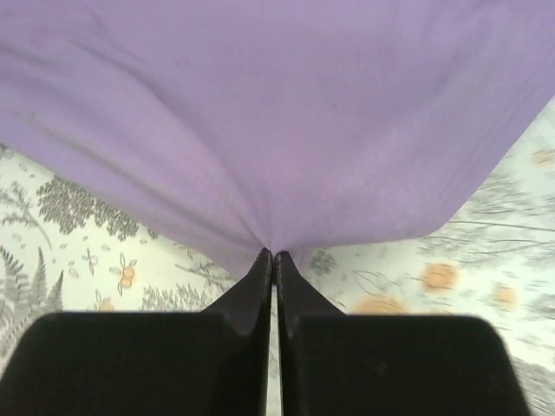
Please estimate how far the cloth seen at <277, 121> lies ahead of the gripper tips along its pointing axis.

Close to 4.9 inches.

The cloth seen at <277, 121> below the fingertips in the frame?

No.

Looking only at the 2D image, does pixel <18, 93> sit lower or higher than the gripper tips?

Pixel <18, 93> is higher in the 2D image.

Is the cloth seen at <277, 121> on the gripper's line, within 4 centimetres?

yes

